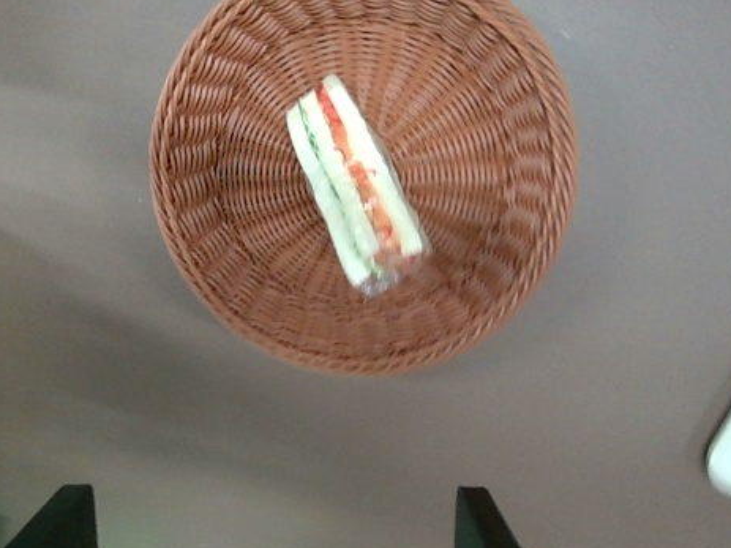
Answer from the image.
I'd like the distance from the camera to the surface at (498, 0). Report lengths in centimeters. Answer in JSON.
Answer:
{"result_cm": 38.6}
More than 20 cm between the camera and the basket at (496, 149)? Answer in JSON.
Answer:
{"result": true}
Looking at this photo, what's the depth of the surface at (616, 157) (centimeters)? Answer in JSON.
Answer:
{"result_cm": 46.5}
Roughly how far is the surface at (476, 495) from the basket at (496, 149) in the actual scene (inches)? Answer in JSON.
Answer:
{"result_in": 14.1}
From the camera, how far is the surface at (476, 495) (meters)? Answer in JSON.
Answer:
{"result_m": 0.137}
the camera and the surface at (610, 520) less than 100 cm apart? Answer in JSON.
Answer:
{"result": true}
